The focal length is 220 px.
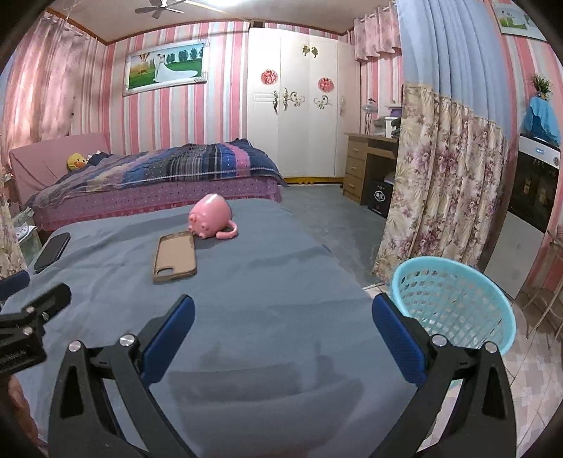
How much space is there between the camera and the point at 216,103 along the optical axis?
2.603m

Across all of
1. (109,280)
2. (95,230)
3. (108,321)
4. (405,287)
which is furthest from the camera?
(95,230)

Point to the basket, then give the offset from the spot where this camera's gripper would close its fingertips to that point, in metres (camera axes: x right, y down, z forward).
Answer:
[454, 303], offset (0.354, 0.112, 0.195)

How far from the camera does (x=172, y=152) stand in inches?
71.50

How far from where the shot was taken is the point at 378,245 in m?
1.398

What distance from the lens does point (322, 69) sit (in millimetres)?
2204

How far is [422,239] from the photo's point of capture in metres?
0.848

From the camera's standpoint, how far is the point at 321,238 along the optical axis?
1469mm

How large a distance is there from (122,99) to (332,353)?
3702mm

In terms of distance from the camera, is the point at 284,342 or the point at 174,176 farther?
the point at 174,176

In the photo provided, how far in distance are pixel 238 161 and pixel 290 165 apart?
1.559 m

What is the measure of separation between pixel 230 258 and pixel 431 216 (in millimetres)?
881

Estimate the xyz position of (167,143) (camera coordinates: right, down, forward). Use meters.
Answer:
(-1.662, -1.277, 2.646)

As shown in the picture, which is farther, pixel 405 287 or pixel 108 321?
pixel 405 287

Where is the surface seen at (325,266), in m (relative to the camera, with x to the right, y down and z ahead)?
(0.070, 0.056, 0.341)

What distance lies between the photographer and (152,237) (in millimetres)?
401

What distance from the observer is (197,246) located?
0.379m

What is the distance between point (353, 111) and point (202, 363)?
10.290ft
